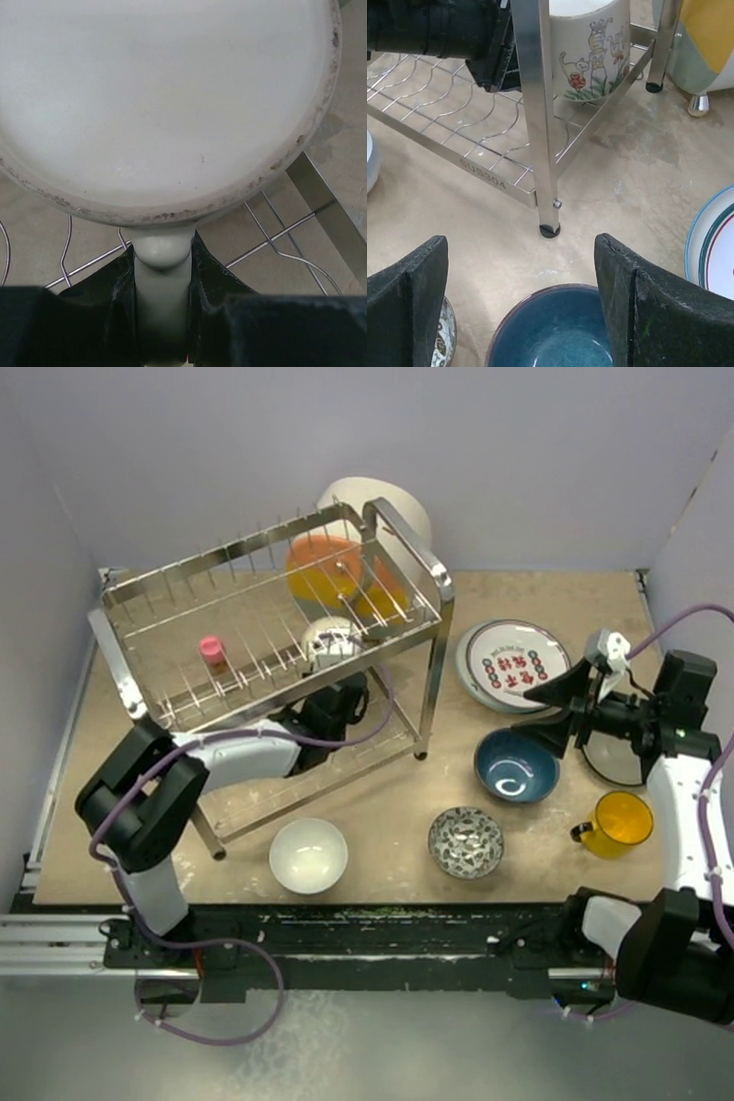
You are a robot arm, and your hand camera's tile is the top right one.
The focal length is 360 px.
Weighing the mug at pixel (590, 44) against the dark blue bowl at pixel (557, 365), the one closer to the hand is the dark blue bowl.
